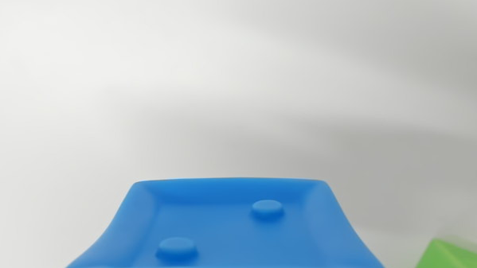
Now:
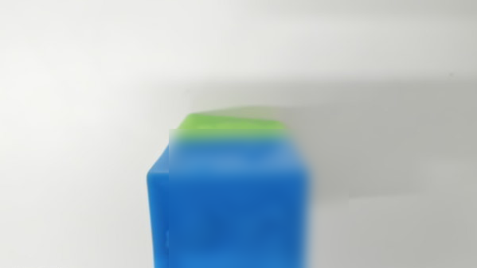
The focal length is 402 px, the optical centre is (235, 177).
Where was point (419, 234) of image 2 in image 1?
out of view
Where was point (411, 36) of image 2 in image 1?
out of view
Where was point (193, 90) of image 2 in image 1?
[448, 220]
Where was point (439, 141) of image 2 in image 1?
out of view
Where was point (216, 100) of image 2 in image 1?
[464, 234]
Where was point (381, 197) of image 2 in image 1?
out of view
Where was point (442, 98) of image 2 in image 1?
out of view
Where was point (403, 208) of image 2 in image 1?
out of view
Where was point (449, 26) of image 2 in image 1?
out of view
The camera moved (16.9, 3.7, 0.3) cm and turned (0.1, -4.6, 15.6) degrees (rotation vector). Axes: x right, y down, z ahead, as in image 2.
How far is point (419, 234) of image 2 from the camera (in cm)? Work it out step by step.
Match in image 1: out of view, so can't triangulate
Depth by eye ≈ 25.0 cm
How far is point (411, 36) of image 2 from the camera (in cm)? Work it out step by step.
Match in image 1: out of view, so can't triangulate
Depth by eye ≈ 21.7 cm
